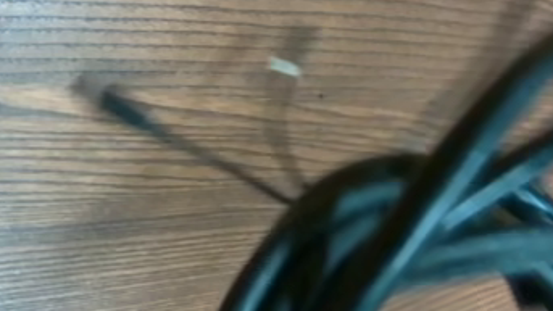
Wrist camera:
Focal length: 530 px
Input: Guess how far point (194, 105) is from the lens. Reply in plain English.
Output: From where the picture was taken, point (194, 105) is about 30.7 centimetres away.
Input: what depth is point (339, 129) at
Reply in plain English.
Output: The scene depth at point (339, 129) is 39.4 centimetres.
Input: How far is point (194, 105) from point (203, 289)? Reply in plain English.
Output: The actual distance between point (194, 105) and point (203, 289) is close to 12.3 centimetres.
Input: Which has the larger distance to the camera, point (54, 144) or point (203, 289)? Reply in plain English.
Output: Out of point (54, 144) and point (203, 289), the one further from the camera is point (203, 289).
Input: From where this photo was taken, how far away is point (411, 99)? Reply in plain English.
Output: The distance between the camera and point (411, 99) comes out to 44.4 centimetres.
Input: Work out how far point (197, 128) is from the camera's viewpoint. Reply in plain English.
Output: The distance from the camera to point (197, 128) is 31.2 centimetres.
